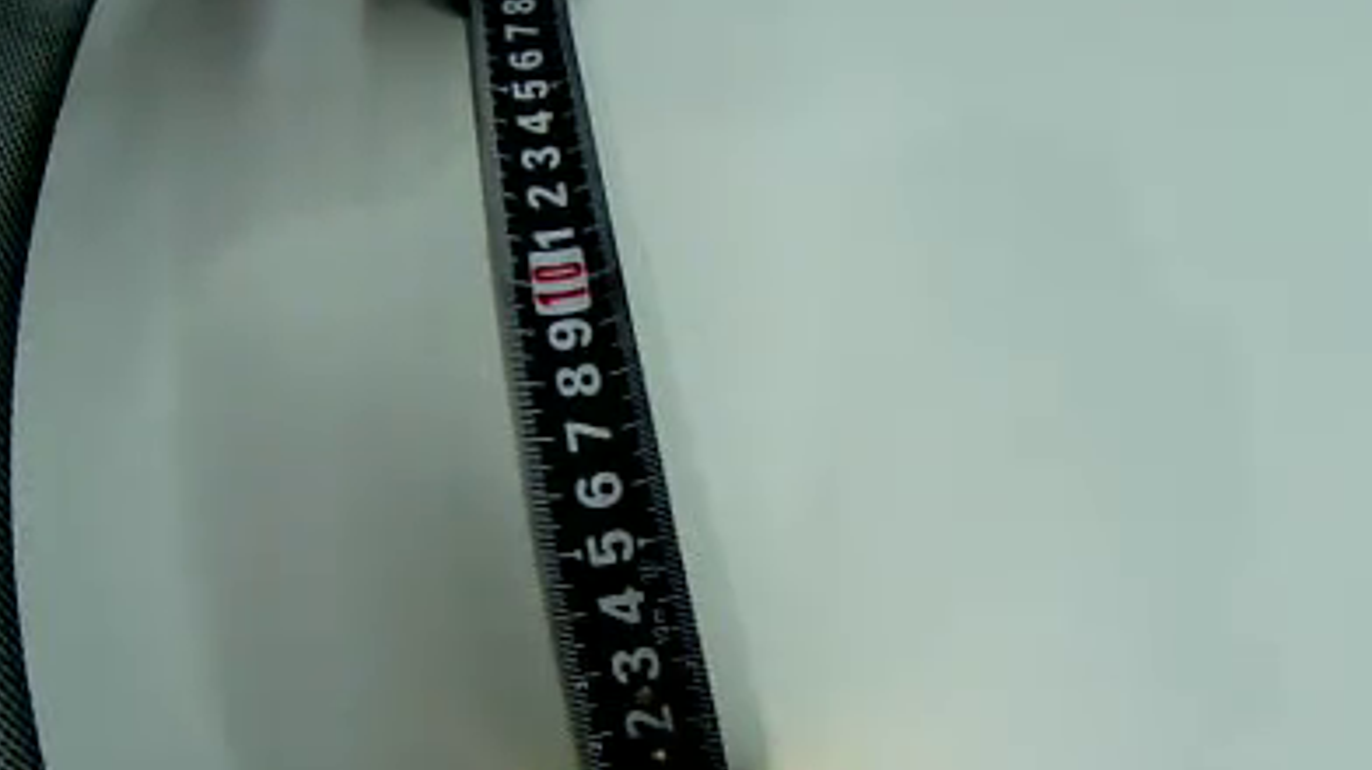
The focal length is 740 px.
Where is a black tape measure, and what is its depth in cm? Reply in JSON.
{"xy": [628, 652], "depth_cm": 11.6}
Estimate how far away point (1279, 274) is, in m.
0.138
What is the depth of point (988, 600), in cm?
12.9
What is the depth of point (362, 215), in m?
0.155
